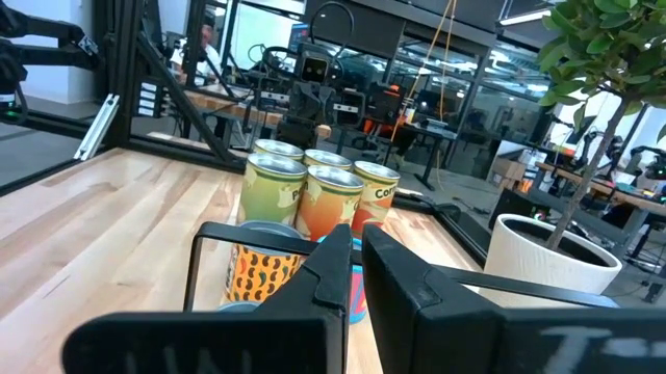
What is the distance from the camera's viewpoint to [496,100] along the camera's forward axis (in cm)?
400.8

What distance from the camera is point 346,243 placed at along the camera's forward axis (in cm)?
9.0

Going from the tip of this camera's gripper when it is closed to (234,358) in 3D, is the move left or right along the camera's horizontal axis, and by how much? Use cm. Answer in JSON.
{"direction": "left", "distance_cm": 2.1}

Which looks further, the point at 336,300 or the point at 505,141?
the point at 505,141

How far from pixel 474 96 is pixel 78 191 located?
13.631 ft

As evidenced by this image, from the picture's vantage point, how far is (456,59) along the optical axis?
3731 millimetres

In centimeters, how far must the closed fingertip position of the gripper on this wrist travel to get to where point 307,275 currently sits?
4.1

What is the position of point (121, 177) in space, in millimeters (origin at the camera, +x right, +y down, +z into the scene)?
(-313, -12, 501)

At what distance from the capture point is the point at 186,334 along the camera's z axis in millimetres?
34

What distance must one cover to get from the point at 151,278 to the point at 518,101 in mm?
4569

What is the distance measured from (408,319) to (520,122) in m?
4.711

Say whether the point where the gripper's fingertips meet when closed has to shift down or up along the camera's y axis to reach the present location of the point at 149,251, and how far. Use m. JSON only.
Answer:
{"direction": "down", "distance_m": 0.054}

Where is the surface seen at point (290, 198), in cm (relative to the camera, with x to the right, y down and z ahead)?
(-4.3, 1.5, 36.5)

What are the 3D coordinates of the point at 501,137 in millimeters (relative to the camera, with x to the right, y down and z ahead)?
(2085, -582, 4139)

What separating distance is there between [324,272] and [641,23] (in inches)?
16.65

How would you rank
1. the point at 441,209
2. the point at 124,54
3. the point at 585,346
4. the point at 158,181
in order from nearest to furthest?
the point at 585,346 → the point at 158,181 → the point at 124,54 → the point at 441,209

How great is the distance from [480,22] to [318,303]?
4324 millimetres

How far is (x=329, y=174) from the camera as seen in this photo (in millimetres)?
376

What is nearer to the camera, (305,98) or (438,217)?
(305,98)

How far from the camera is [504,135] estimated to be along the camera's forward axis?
162.78 inches

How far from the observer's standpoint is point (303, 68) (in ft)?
1.817

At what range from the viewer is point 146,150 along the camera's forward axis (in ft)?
2.086

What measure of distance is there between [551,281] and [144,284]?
1.361ft

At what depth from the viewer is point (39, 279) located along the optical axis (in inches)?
11.33

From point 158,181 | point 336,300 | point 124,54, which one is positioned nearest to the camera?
point 336,300

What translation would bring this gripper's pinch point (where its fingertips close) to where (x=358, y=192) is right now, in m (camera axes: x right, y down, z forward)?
(0.020, -0.010, 0.271)

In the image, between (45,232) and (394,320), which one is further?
(45,232)
